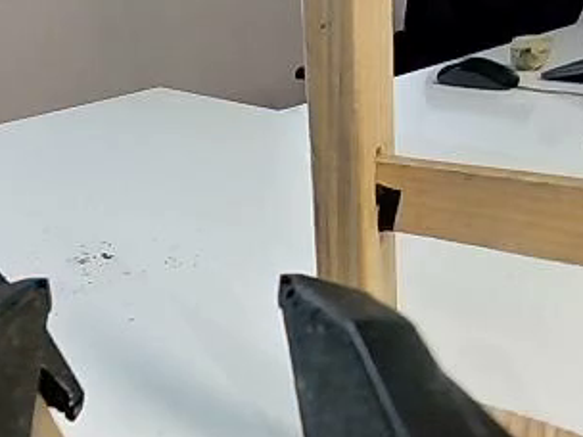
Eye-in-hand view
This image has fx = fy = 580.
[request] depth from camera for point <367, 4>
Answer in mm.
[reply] 164 millimeters
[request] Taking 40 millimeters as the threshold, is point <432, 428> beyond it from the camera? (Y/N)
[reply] Y
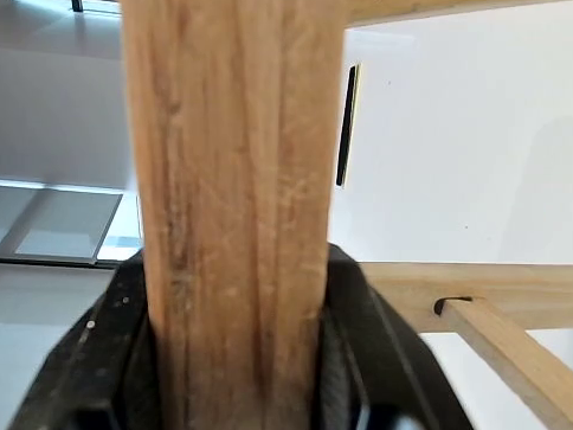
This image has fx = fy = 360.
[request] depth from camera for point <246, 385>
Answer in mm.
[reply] 64 millimeters
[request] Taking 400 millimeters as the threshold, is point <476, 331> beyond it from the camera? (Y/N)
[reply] N
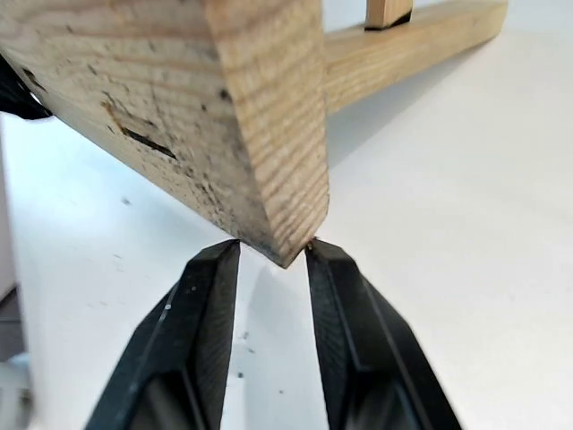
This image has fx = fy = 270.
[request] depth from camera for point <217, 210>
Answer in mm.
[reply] 91 millimeters
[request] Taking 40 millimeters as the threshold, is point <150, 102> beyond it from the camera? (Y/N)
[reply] Y
